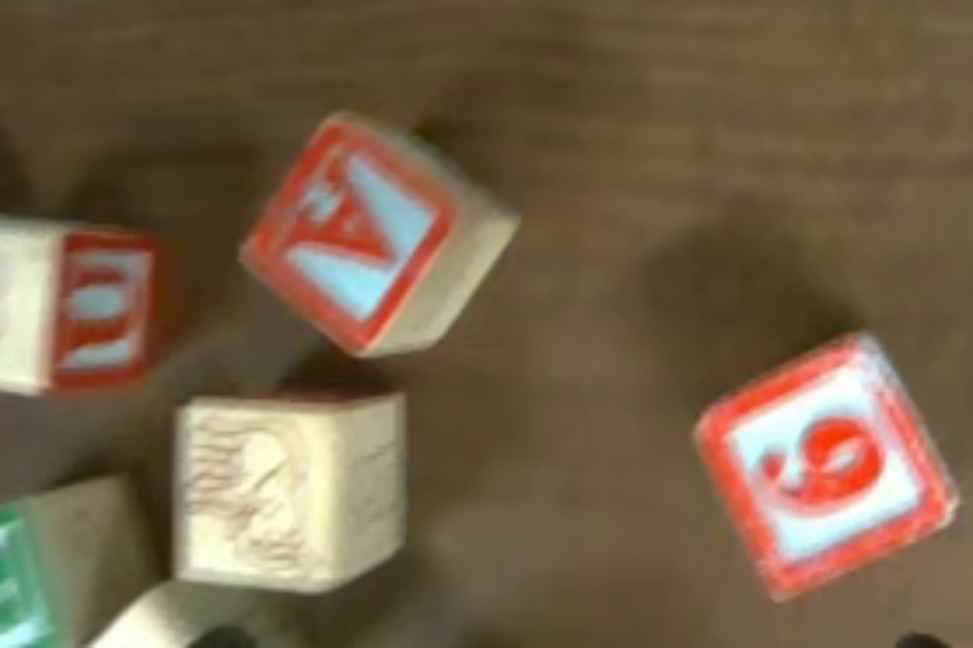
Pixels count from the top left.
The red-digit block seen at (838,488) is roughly 31 millimetres across.
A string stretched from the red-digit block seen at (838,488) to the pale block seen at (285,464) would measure 92 millimetres.
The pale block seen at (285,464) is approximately 41 millimetres in width.
